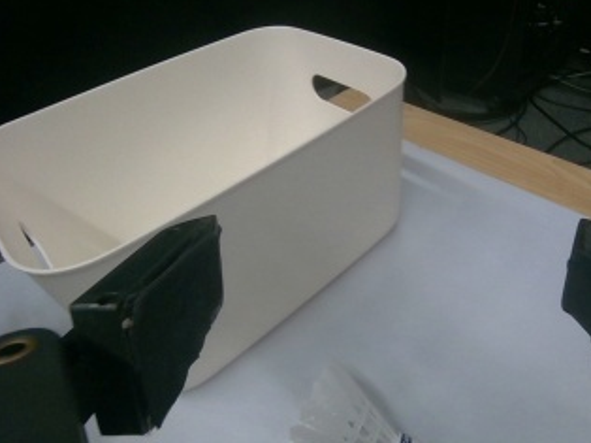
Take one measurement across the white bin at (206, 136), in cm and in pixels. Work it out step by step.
True size ≈ 23.0 cm
Edge pixels: (160, 62), (267, 330)
Size in pixels = sqrt((267 - 160)^2 + (330 - 62)^2) = 289 px
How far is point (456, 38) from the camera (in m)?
1.413
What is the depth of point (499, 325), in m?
0.297
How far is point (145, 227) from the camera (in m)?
0.378
